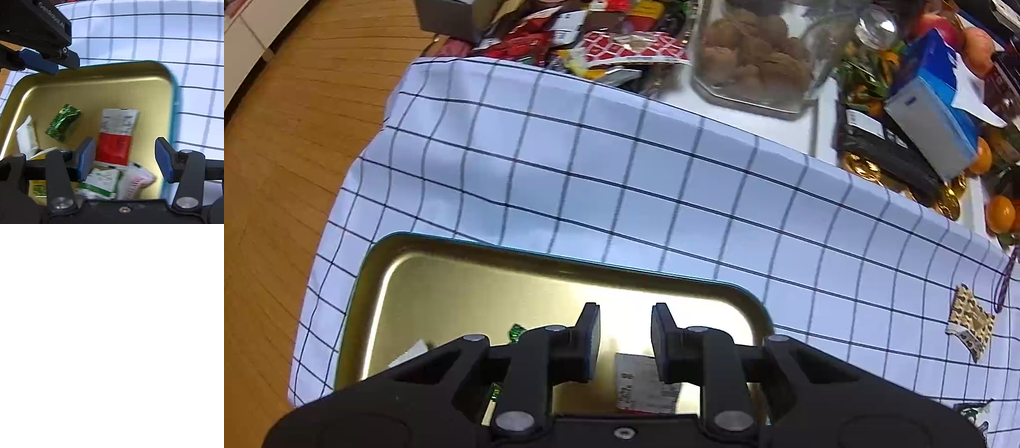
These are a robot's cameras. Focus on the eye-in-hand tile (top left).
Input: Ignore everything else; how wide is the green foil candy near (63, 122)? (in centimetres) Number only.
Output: 2.8
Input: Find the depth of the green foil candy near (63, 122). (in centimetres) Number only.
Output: 29.9
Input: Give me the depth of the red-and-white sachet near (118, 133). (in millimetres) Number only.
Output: 256
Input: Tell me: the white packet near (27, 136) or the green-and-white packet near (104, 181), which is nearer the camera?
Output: green-and-white packet
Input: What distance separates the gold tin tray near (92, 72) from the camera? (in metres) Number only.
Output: 0.316
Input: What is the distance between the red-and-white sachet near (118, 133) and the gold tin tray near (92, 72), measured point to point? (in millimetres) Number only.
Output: 107
